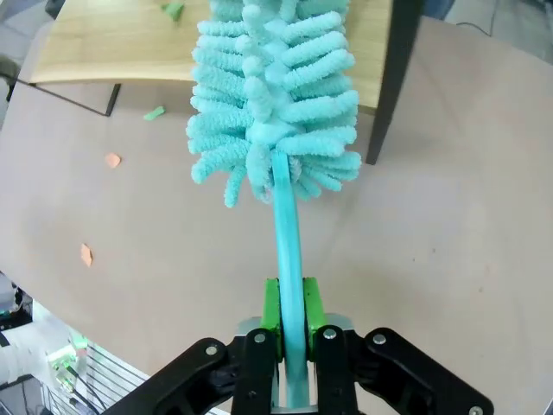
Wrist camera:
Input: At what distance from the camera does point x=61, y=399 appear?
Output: 24.1 in
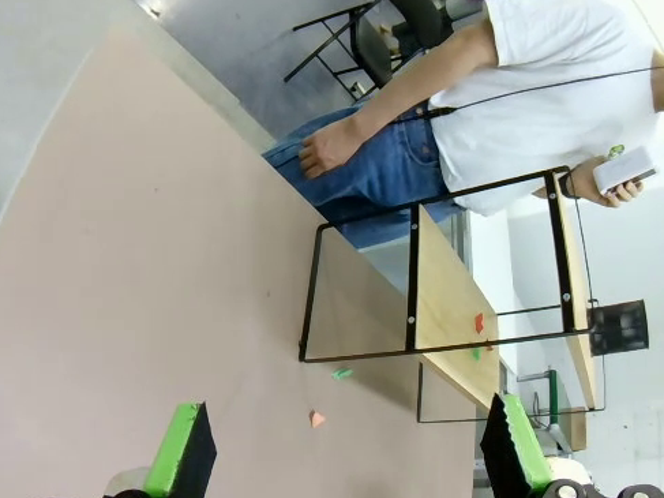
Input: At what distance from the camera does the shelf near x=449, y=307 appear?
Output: 25.9 in
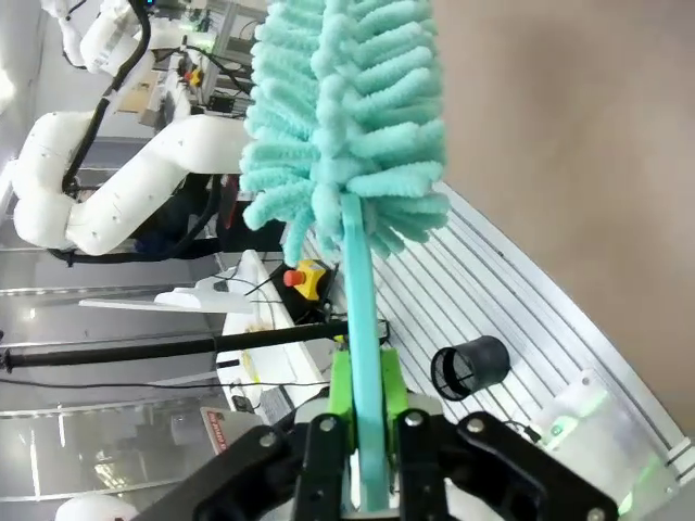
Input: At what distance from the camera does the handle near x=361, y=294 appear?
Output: 4.8 in
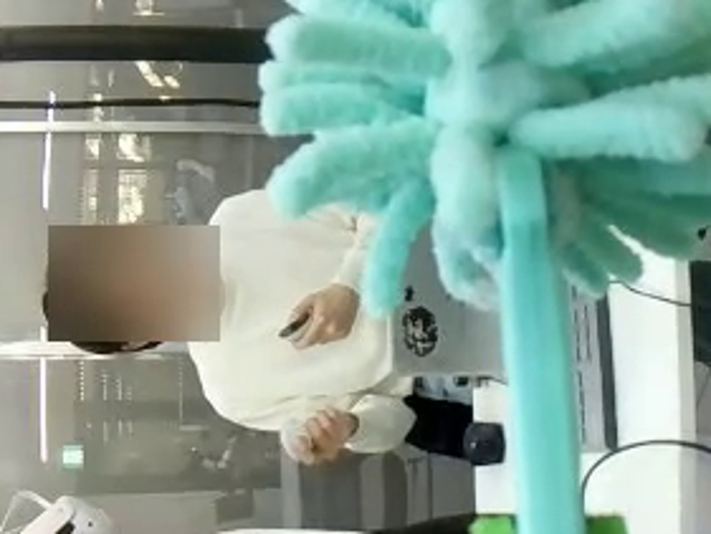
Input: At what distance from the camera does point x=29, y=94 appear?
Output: 98.5 in
